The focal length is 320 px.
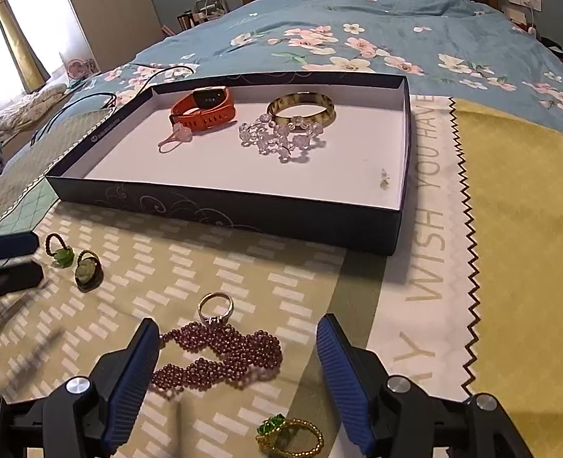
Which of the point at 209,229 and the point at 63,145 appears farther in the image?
the point at 63,145

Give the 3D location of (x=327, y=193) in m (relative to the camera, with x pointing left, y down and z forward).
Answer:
(-0.029, -0.023, 0.204)

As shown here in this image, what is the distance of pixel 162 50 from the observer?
42.63 inches

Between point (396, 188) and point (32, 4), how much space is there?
114.62 inches

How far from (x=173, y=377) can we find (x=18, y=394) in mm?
108

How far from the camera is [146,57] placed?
1.058m

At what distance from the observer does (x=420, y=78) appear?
0.502m

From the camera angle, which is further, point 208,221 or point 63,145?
point 63,145

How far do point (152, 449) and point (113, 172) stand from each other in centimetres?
24.8

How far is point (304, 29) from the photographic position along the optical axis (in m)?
0.720

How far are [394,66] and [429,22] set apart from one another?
0.647 meters

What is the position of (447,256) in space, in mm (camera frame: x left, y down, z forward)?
(-91, 13, 158)

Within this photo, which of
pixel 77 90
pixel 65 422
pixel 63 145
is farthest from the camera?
pixel 77 90

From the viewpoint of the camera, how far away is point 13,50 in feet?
4.873

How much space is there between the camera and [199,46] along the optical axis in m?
1.030

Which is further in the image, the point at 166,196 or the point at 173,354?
the point at 166,196

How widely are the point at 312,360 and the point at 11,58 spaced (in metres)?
2.819

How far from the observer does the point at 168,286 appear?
17.0cm

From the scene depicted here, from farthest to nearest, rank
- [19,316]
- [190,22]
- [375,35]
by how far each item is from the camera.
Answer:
[190,22] > [375,35] > [19,316]

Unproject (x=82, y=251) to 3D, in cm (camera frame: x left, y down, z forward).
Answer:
(14.4, 1.6, 20.1)

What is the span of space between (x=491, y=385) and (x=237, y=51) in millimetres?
728

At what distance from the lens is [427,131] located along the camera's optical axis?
0.802ft

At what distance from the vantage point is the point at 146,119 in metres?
0.349
